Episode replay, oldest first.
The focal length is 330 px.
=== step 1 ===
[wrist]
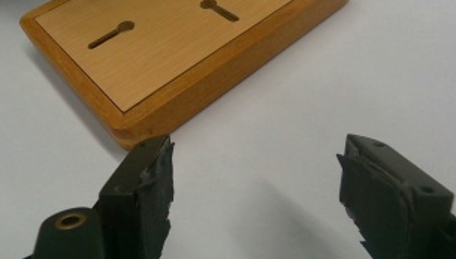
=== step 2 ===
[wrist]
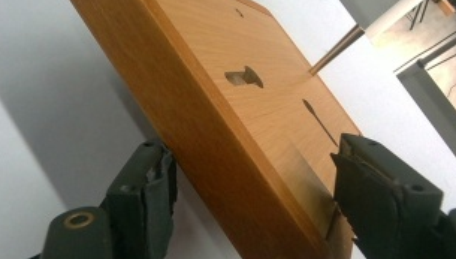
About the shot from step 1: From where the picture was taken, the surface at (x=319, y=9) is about 189 millimeters away.
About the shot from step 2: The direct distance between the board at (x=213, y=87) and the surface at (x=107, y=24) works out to 33 millimeters.
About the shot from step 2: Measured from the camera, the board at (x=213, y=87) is 81 millimeters away.
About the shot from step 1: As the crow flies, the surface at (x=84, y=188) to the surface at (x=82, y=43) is 77 millimeters.
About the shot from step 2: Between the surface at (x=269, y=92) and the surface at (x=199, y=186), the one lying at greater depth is the surface at (x=269, y=92).
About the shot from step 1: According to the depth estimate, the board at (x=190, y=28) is 175 millimeters from the camera.
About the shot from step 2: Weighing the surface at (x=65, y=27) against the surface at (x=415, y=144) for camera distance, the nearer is the surface at (x=65, y=27).
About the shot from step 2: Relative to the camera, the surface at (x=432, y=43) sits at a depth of 3531 millimeters.
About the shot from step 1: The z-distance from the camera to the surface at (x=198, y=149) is 157 millimeters.
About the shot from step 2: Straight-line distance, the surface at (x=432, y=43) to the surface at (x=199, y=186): 4217 millimeters.
